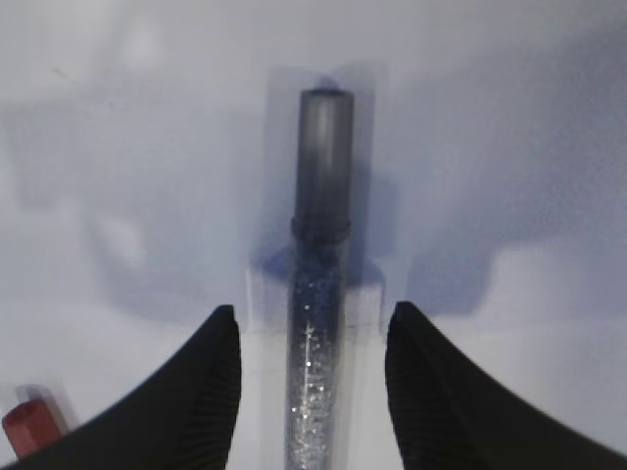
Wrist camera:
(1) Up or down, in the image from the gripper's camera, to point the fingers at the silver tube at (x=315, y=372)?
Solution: down
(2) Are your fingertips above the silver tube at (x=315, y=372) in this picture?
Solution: yes
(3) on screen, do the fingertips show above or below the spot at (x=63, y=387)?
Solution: above
